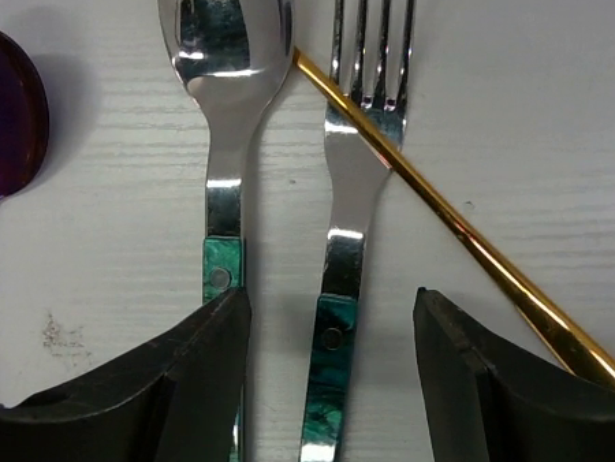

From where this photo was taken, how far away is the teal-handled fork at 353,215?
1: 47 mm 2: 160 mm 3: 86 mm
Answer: 2
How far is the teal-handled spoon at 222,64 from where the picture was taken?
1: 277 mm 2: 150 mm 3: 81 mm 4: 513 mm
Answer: 2
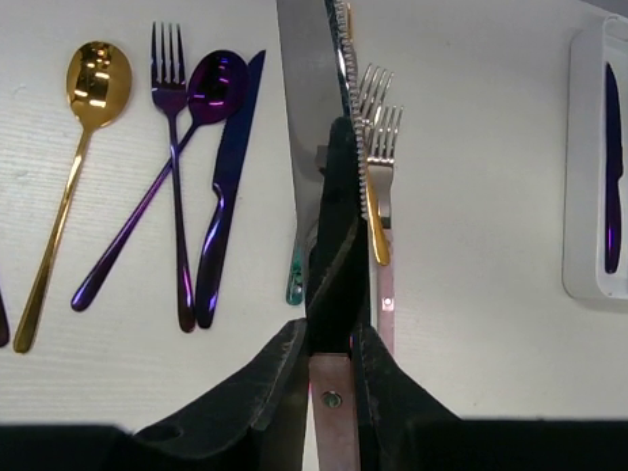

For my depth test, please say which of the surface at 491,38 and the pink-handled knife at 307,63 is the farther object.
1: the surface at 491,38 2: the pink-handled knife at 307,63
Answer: 1
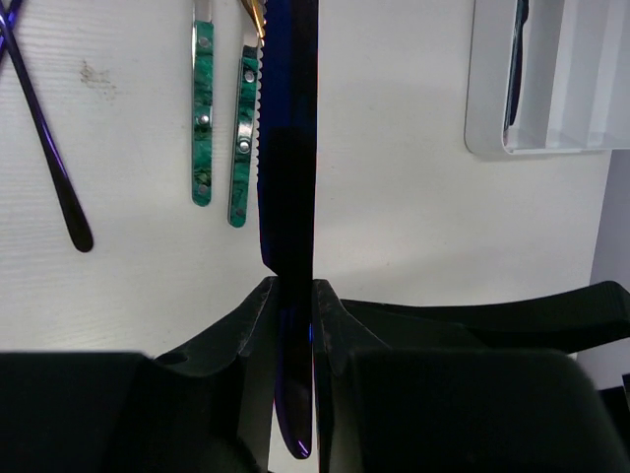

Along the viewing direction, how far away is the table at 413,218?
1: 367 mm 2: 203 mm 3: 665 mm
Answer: 1
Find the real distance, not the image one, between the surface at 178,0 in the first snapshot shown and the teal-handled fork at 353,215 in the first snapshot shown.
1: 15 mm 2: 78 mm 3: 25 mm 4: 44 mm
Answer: 2
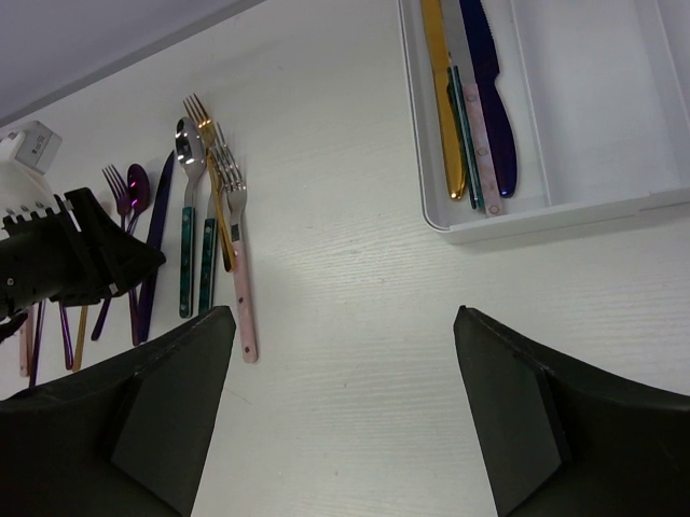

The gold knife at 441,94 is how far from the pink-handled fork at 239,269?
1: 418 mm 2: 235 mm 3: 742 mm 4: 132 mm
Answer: 2
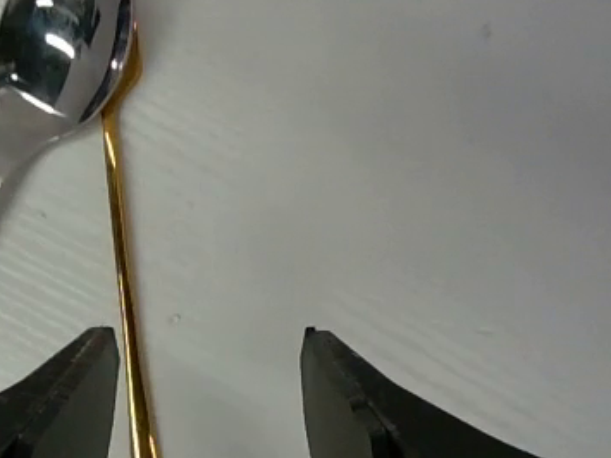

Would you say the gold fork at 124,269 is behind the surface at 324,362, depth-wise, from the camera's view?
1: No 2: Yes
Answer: 2
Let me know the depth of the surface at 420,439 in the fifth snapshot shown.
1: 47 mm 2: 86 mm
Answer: 2
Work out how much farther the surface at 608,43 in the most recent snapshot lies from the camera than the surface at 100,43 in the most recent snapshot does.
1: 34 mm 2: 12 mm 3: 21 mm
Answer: 1
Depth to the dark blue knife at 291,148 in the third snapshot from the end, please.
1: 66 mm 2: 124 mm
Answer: 2
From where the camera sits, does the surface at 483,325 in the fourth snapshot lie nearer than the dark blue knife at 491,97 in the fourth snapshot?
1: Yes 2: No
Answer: 1
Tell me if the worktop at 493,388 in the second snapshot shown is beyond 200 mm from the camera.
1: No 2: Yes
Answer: 2
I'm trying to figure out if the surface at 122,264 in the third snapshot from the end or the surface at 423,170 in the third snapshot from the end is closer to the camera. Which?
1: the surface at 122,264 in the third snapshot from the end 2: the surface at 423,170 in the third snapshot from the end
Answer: 1
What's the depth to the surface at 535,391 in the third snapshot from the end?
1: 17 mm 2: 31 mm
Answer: 2
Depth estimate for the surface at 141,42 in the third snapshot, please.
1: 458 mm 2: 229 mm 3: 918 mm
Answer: 2
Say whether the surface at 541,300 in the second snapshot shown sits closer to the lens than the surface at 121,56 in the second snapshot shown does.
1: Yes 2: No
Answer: 2
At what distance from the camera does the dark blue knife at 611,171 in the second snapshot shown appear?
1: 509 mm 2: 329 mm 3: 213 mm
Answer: 1
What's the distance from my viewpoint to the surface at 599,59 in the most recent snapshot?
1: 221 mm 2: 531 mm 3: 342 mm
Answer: 1
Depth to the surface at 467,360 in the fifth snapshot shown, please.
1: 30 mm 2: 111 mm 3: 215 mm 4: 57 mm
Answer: 3
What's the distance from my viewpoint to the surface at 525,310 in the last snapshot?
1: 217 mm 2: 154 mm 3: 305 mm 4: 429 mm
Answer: 1
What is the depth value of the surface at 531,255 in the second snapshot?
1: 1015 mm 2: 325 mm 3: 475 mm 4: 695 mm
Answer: 3
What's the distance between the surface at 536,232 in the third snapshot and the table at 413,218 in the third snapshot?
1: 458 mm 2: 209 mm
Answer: 2
